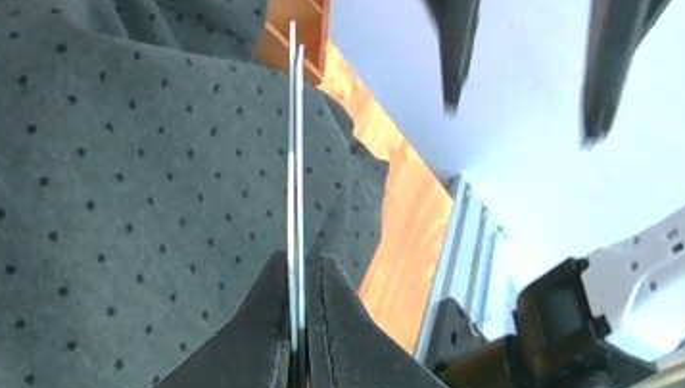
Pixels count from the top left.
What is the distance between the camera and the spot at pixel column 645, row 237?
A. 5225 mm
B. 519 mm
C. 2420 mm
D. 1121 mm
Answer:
B
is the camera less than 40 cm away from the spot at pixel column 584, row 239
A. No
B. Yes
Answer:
A
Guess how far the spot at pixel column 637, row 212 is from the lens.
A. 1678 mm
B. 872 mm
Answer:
B
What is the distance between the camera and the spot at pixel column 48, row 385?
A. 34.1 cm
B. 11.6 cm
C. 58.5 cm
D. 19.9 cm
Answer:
A
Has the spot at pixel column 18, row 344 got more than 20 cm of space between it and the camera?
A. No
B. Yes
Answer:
B
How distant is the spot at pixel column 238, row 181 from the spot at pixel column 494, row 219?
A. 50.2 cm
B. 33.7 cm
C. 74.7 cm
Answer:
A
